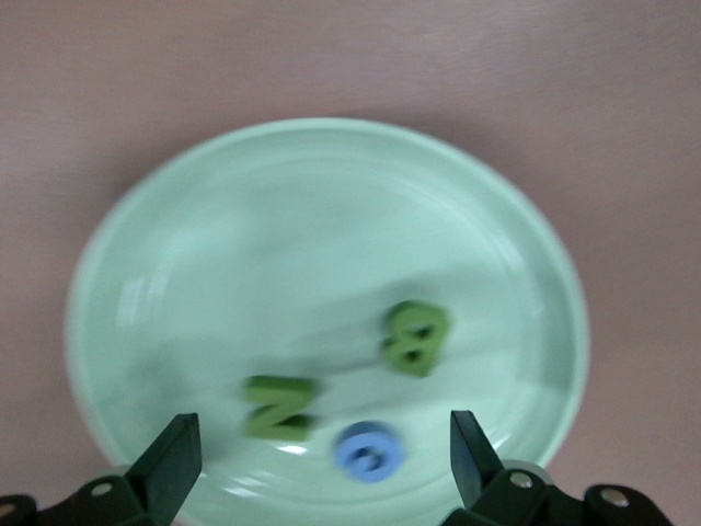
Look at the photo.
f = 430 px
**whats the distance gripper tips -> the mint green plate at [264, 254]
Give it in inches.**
2.7 inches.

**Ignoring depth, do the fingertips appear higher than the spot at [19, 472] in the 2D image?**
Yes.

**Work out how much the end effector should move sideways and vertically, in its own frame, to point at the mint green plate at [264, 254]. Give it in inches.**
1.0 inches to the left, 2.5 inches up.

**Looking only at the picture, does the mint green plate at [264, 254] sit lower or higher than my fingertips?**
Higher.

